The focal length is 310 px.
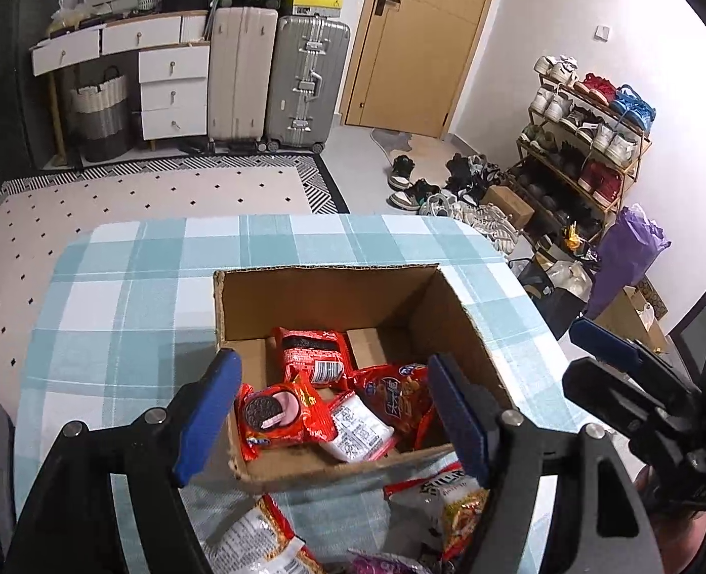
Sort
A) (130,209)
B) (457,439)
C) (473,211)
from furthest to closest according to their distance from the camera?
(473,211)
(130,209)
(457,439)

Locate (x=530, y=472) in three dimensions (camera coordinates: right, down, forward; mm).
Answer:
(45, 46, 58)

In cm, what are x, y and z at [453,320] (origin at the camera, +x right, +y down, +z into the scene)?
(10.9, 3.7, 32.3)

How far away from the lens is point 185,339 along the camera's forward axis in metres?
0.334

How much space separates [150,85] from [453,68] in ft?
9.008

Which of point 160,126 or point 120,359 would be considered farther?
point 160,126

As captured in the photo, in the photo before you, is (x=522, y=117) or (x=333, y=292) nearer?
(x=333, y=292)

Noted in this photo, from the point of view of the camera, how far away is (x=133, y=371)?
0.285 m

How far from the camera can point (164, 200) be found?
4.283ft

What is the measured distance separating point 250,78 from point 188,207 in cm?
88.5

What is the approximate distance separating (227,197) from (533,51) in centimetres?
288.4

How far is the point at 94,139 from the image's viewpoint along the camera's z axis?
1.263 meters

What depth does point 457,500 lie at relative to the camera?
0.218 m

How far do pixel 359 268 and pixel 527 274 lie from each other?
1.241m

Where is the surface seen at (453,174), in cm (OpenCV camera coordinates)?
(85.5, -93.4, 240.1)

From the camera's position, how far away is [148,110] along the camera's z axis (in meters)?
1.349

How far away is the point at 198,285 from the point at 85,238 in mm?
251

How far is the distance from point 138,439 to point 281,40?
1.989 metres

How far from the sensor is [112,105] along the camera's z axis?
1193mm

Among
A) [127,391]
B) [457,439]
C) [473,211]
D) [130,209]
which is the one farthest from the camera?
[473,211]

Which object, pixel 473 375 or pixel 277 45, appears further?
pixel 277 45

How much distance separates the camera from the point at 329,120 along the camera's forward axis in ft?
6.183

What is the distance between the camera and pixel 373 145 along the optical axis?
2443 millimetres
